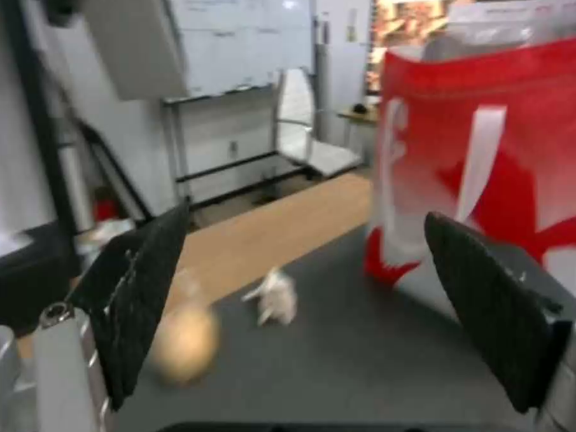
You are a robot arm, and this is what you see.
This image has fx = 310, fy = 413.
<question>Quick one: point x=392, y=384 or point x=245, y=186, which is farther out from the camera?</question>
<answer>Point x=245, y=186 is further away.</answer>
<question>how far away is point x=53, y=289 from the camera in this shot</question>
<answer>50.3 centimetres or so.</answer>
<question>Estimate the distance from the camera to point x=167, y=193.</question>
<answer>Maybe 300.0 centimetres.</answer>
<question>Is the distance from the camera to point x=156, y=123 greater than the distance to point x=295, y=225? (yes/no)</question>
<answer>yes</answer>
